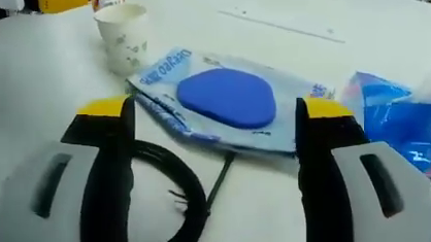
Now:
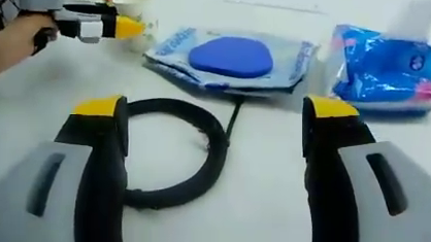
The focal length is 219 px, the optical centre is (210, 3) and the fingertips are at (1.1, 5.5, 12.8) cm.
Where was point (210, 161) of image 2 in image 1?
[186, 232]
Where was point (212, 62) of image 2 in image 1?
[204, 102]
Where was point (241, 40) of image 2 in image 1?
[241, 75]
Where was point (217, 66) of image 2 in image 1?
[208, 108]
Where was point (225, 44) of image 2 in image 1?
[221, 79]
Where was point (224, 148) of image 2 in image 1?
[203, 218]
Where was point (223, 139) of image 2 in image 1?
[203, 206]
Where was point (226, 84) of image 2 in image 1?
[216, 138]
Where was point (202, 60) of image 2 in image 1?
[192, 97]
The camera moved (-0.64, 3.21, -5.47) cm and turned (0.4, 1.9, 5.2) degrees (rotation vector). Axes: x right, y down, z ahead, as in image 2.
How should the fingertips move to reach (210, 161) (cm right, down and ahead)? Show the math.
Match in image 1: (186, 232)
Lens distortion: too large to triangulate
Depth ≈ 13.7 cm
Right of the camera ≈ 0.0 cm
Down from the camera ≈ 12.2 cm
From the fingertips = (right, down, depth) - fingertips = (0.0, 12.2, 13.7) - (1.1, 5.5, 12.8) = (-1.1, 6.7, 0.9) cm
If I closed now, would that point be between the fingertips? no
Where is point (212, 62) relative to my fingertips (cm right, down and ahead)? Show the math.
Match in image 1: (204, 102)
Lens distortion: too large to triangulate
Depth ≈ 26.5 cm
Right of the camera ≈ 0.3 cm
Down from the camera ≈ 7.3 cm
From the fingertips = (right, down, depth) - fingertips = (0.3, 7.3, 26.5) - (1.1, 5.5, 12.8) = (-0.8, 1.8, 13.7) cm
If I closed now, would that point be between the fingertips? no
